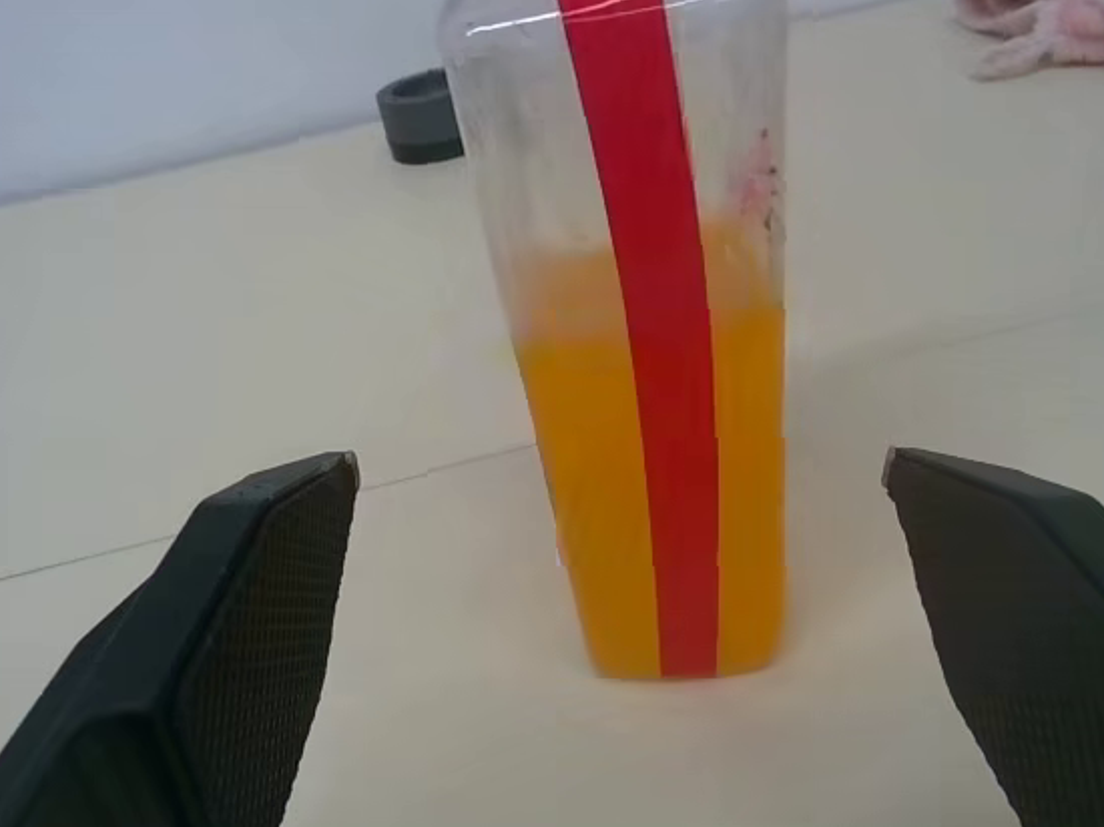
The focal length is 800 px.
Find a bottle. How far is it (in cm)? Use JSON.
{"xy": [617, 53], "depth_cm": 9.6}
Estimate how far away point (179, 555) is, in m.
0.07
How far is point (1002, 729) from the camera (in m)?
0.08
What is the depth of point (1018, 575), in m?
0.07
